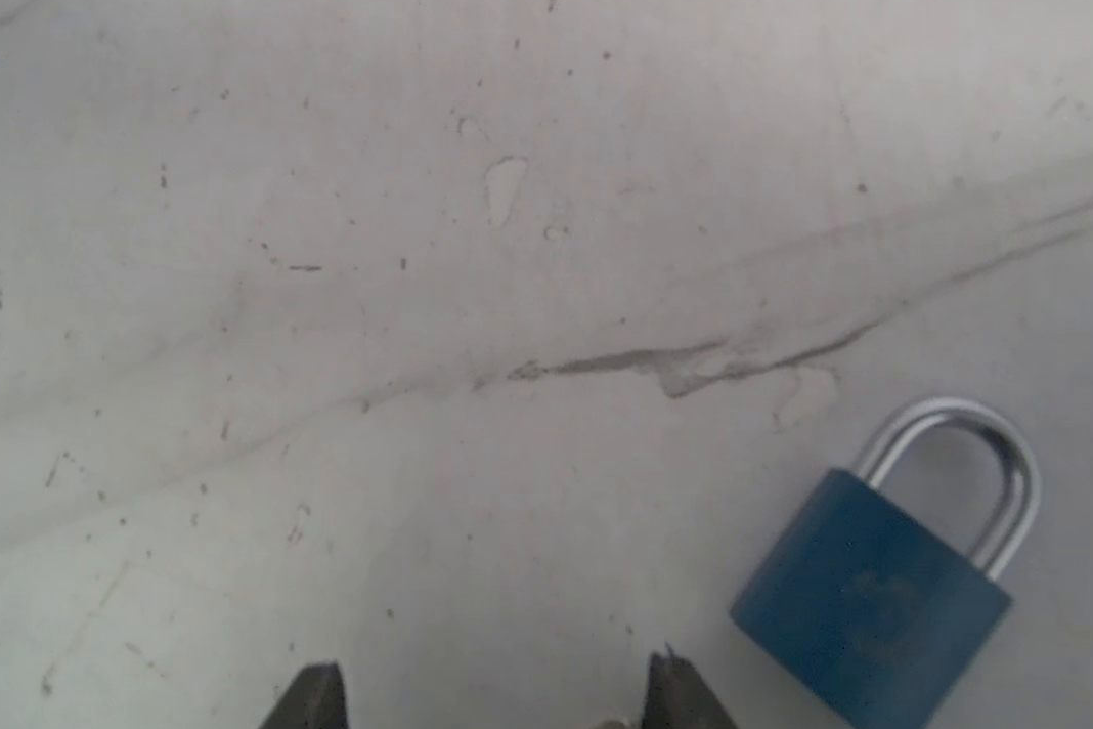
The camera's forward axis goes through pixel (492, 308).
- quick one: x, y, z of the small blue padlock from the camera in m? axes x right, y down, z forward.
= (0.048, 0.036, 0.088)
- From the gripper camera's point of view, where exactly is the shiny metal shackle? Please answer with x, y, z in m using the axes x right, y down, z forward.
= (0.063, 0.015, 0.096)
